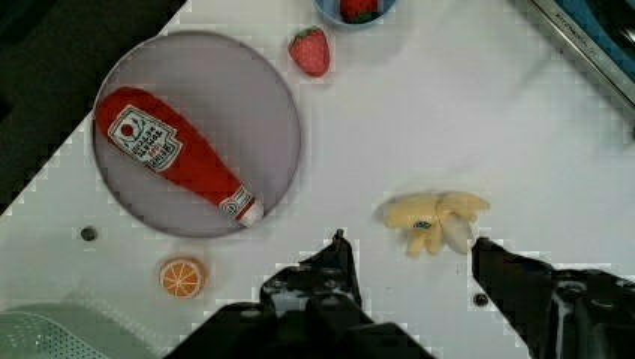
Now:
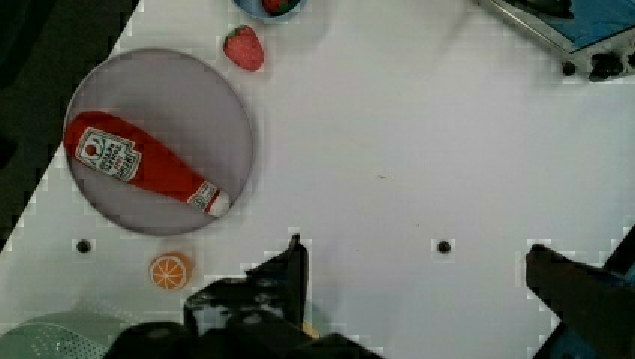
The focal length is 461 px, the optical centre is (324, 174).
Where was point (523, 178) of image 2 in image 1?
[438, 139]
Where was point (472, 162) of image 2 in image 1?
[388, 111]
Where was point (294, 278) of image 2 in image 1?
on the gripper
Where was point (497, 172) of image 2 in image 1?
[413, 128]
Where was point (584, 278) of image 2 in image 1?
on the gripper
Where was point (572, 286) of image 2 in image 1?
on the gripper
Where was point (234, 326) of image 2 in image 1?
on the gripper
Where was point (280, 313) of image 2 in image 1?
on the gripper
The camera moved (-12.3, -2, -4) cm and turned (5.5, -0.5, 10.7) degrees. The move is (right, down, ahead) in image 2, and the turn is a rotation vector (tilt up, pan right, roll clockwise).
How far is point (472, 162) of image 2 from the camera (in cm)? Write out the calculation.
Match in image 1: (388, 111)
Lens distortion: small
Without the rotation = (388, 111) rotated by (-5.5, 0.5, -10.7) degrees = (383, 144)
Parallax in x = 383 − 472 = -89 px
Pixels from centre = 383 − 324 = 59 px
Depth = (focal length × move right − pixels from centre × move ahead) / parallax = (461 × (-12.3) − 59 × (-4)) / (-89) = (-5670.3 − (-236)) / (-89) = -5434.3 / (-89) = 61.1 cm
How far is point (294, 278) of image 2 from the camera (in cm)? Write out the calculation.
Match in image 1: it moves with the camera, so can't triangulate
Depth by eye ≈ 12.8 cm
